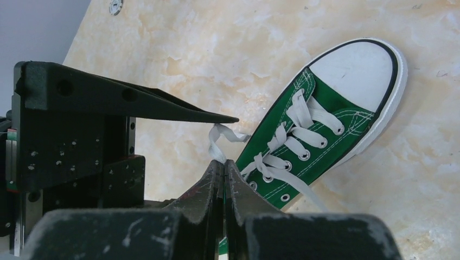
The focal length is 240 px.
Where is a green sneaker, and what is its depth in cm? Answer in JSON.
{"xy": [330, 114], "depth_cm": 18.7}
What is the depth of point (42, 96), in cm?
9.9
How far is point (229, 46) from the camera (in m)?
0.309
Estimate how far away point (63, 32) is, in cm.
56.0
